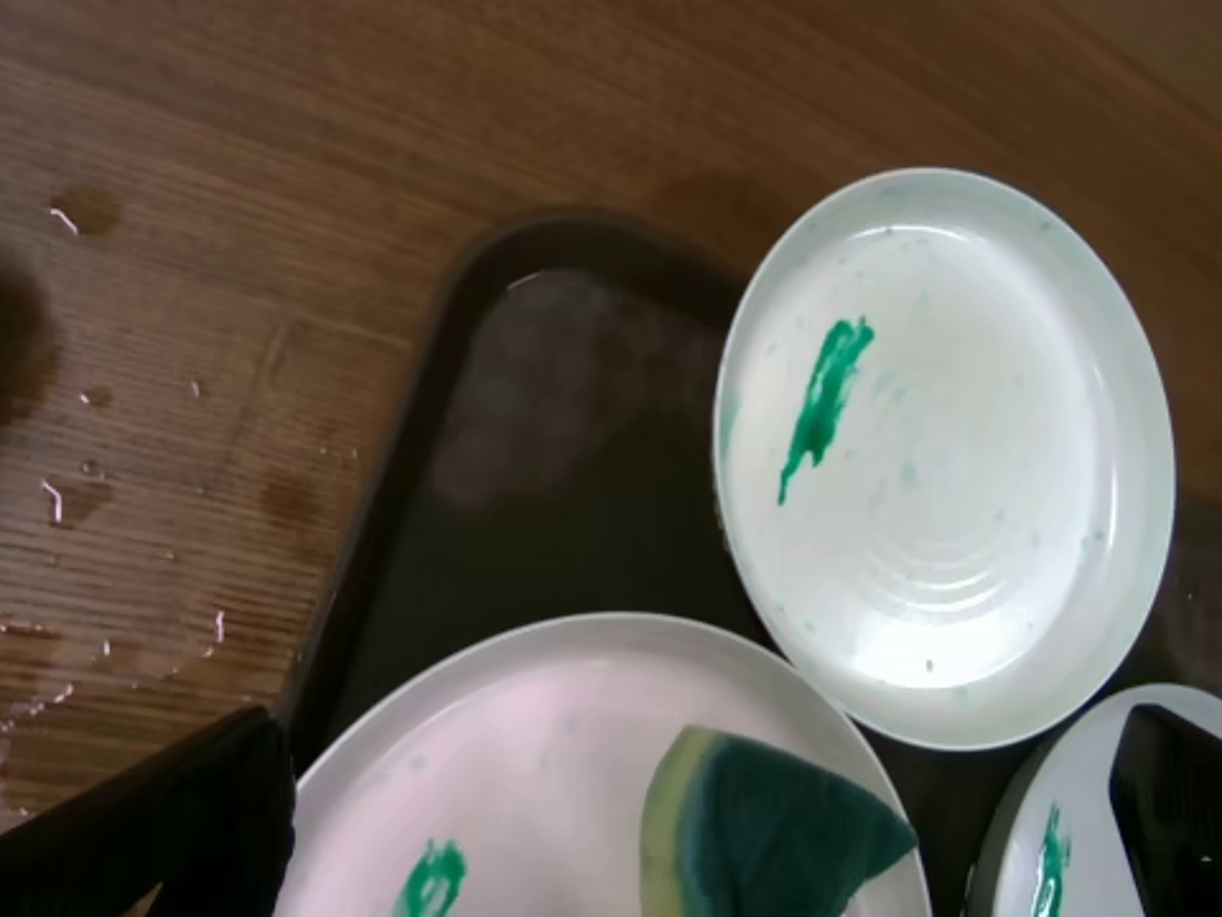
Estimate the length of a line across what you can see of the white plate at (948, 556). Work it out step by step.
Actual span ~ 18.4 cm
Opposite edges: (943, 171), (943, 747)
Span in pixels = 747 - 171 = 576 px
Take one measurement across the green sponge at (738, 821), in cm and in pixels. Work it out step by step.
Actual span ~ 7.1 cm
Opposite edges: (642, 821), (902, 821)
Span in pixels = 902 - 642 = 260 px
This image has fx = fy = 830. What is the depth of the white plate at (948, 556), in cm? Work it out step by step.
Depth = focal length * actual span / span in pixels = 830 * 18.4 / 576 = 26.5 cm
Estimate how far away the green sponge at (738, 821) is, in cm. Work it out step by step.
Depth = focal length * actual span / span in pixels = 830 * 7.1 / 260 = 22.7 cm
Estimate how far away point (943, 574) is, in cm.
28.5
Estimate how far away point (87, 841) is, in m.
0.07
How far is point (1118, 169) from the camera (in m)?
0.40
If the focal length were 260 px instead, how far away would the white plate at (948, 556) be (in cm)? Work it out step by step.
Depth = focal length * actual span / span in pixels = 260 * 18.4 / 576 = 8.3 cm
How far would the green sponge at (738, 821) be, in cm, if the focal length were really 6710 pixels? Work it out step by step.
Depth = focal length * actual span / span in pixels = 6710 * 7.1 / 260 = 183.2 cm
